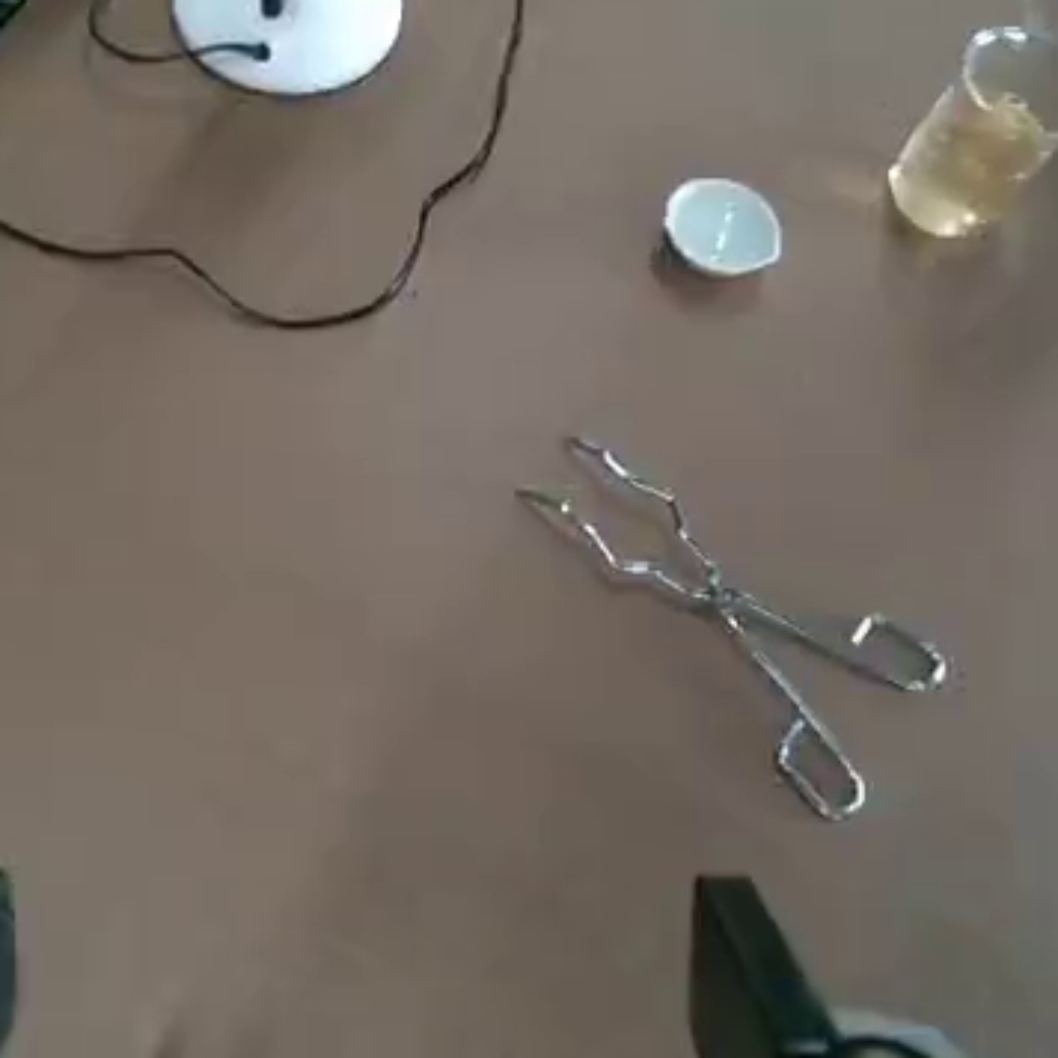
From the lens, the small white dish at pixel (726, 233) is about 66 centimetres away.
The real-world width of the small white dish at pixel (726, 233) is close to 7 centimetres.
